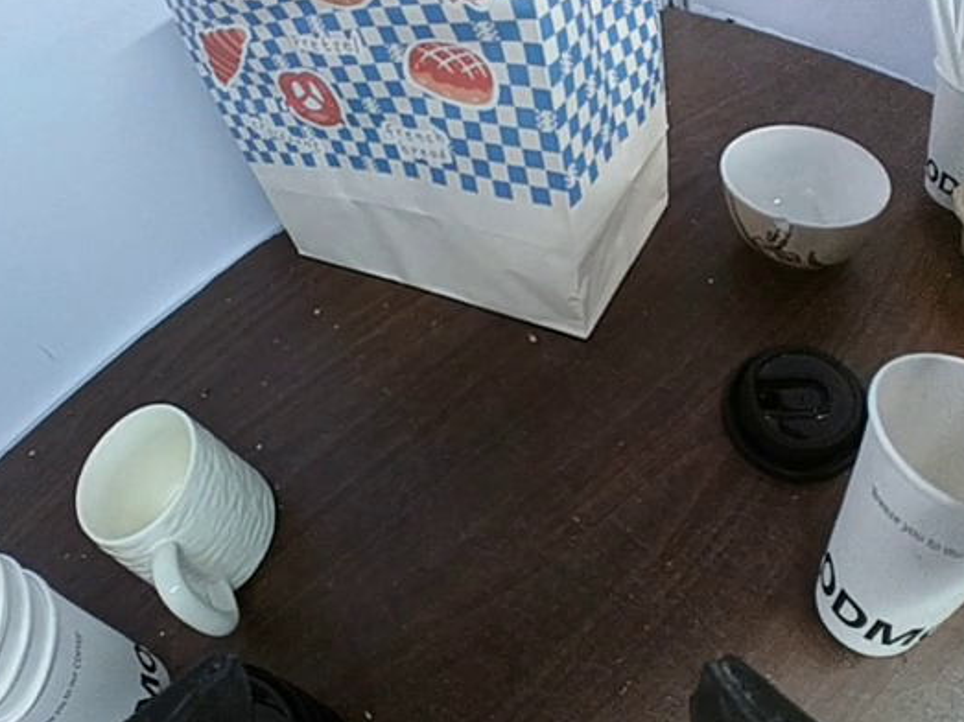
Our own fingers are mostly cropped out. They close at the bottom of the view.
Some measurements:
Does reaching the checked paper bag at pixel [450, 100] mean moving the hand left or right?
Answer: Left
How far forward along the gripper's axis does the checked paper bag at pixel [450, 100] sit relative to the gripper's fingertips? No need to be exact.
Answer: 27 centimeters
